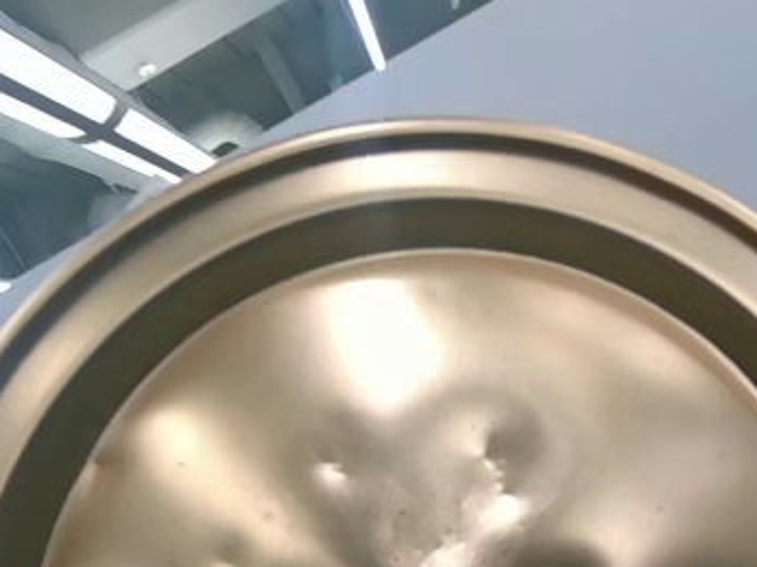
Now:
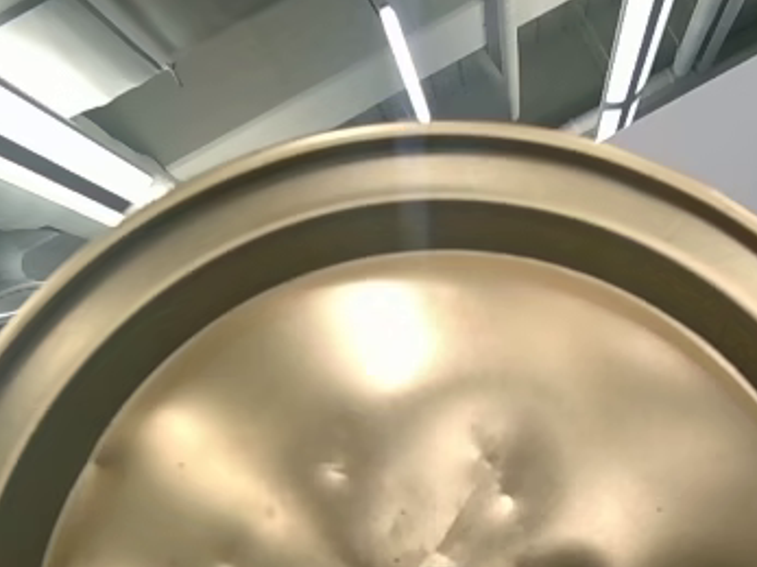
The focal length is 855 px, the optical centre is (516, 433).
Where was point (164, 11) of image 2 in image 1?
out of view
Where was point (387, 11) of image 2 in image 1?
out of view
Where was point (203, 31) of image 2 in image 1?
out of view
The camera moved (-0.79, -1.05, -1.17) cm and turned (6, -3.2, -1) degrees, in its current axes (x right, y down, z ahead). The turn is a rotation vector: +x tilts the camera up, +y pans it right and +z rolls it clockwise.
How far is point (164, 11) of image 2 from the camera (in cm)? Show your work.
Match in image 1: out of view, so can't triangulate
Depth ≈ 116.1 cm
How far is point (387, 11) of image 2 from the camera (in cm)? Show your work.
Match in image 1: out of view, so can't triangulate
Depth ≈ 136.1 cm
